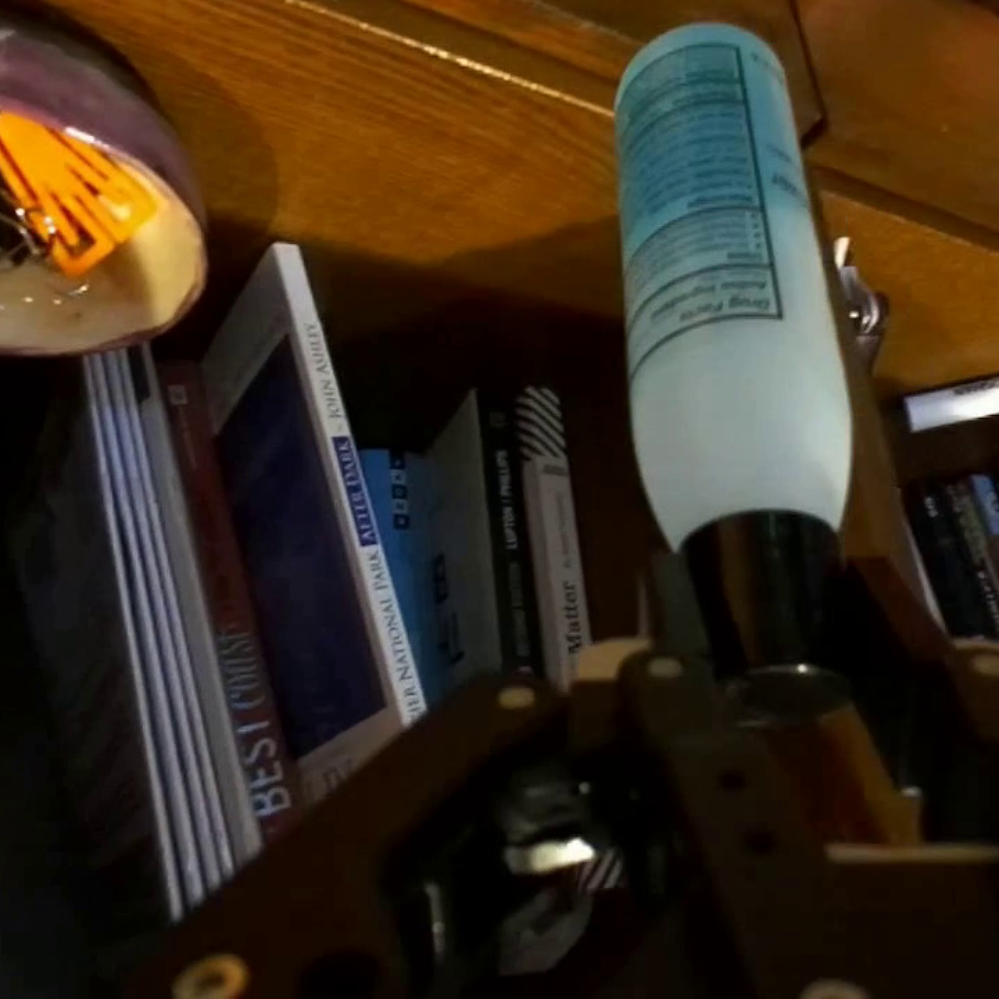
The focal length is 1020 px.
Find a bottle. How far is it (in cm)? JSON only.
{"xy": [736, 362], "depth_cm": 16.9}
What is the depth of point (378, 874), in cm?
9.1
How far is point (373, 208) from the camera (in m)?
0.352
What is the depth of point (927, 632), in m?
0.137
